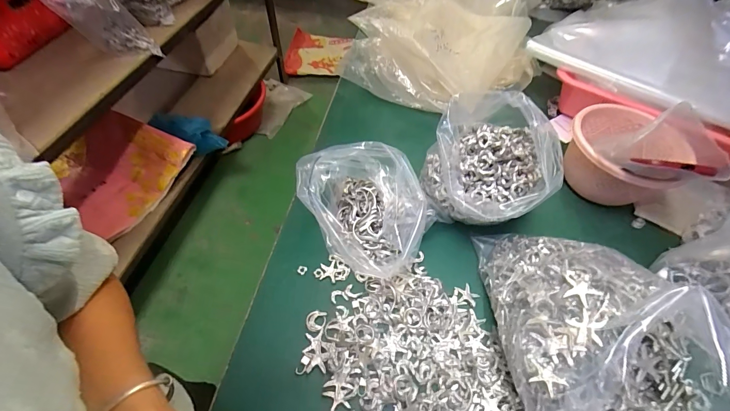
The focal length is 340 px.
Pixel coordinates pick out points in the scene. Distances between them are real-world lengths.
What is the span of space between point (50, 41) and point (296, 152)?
796 mm

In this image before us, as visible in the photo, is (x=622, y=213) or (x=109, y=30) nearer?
(x=622, y=213)

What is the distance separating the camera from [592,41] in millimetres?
559

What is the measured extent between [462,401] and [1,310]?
345 mm

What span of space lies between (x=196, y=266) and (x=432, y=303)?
3.309ft

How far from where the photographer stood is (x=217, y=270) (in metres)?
1.149

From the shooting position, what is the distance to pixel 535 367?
27.9cm

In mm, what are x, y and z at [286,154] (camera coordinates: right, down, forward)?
(-336, -217, 1447)

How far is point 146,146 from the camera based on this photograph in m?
1.063

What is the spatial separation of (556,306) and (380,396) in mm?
181

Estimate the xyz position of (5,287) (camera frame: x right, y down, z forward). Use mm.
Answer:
(-209, 48, 197)

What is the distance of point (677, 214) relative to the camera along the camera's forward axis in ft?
1.497

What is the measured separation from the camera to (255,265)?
3.841 ft

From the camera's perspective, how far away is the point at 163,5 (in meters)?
0.922

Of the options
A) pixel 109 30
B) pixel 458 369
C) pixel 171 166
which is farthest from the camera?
pixel 171 166

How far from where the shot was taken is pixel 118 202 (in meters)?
0.994

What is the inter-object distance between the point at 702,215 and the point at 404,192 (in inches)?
16.60

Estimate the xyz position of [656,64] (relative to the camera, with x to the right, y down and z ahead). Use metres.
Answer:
(0.444, -0.215, 0.517)

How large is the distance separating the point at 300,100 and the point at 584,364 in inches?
61.66

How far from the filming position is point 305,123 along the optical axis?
152.4cm

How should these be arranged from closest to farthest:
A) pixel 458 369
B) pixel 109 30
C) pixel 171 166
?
pixel 458 369
pixel 109 30
pixel 171 166

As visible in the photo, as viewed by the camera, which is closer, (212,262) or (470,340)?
(470,340)

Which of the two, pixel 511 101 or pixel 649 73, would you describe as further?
pixel 649 73
